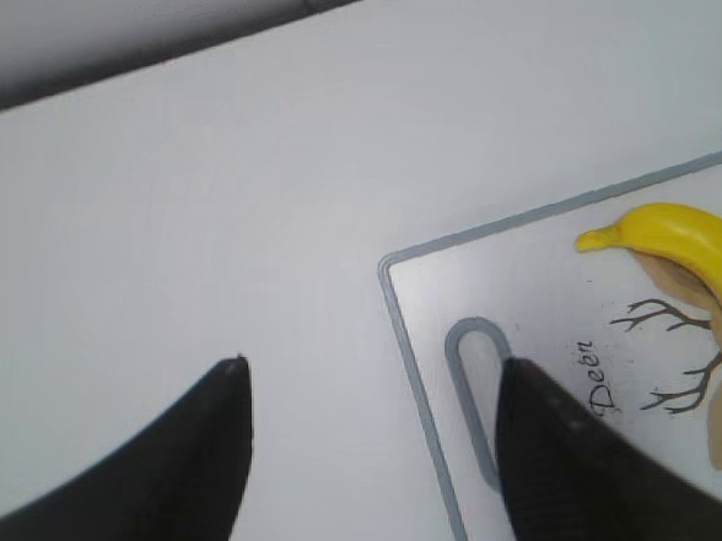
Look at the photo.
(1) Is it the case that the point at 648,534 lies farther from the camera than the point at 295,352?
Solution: No
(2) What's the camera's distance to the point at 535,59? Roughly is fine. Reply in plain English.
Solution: That's 16 inches.
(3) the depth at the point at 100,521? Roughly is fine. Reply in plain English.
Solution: The camera is 3 inches from the point at 100,521.
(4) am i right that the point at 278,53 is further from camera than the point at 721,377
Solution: Yes
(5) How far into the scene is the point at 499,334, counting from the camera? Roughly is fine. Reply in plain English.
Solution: About 15 inches from the camera.
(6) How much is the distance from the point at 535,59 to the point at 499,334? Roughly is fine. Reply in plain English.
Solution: I'd say 7 inches.
